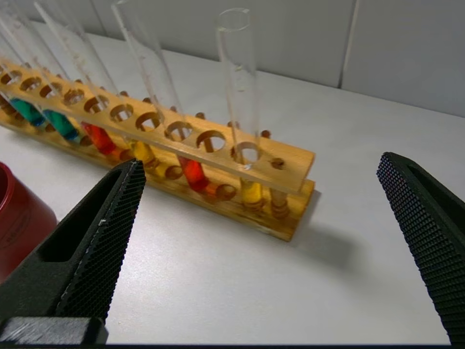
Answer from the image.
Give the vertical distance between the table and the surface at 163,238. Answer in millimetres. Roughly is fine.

Its height is 0 mm.

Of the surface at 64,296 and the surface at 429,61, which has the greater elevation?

It's the surface at 64,296.

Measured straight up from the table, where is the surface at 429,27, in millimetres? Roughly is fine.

Its height is 91 mm.

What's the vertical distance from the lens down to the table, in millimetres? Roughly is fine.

The camera is at 260 mm.

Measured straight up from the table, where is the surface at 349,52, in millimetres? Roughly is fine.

It's 51 mm up.

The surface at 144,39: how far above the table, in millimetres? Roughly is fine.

Its height is 167 mm.

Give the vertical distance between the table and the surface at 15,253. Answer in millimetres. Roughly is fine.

Its height is 50 mm.

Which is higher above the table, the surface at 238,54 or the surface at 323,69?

The surface at 238,54 is higher.

